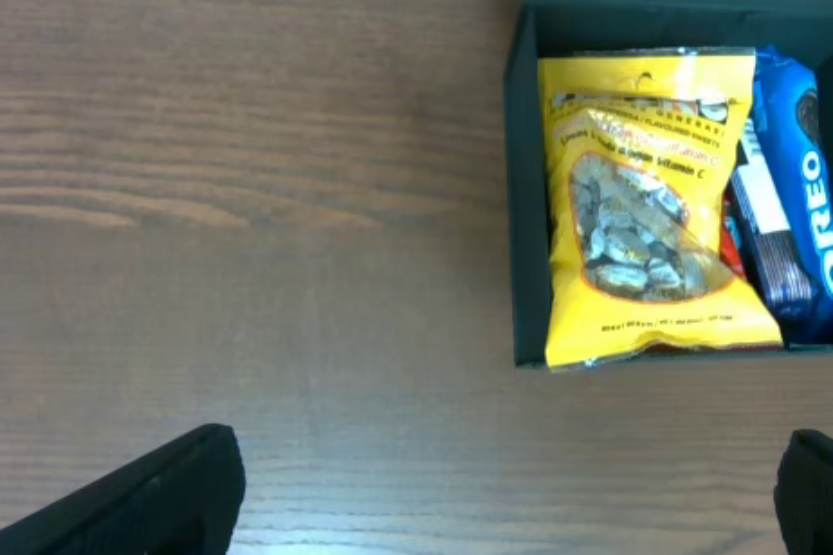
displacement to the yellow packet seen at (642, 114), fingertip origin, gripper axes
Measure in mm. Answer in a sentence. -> The move is 67 millimeters right, 7 millimeters up and 215 millimeters forward.
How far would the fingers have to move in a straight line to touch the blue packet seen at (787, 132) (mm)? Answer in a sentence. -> It's 307 millimeters.
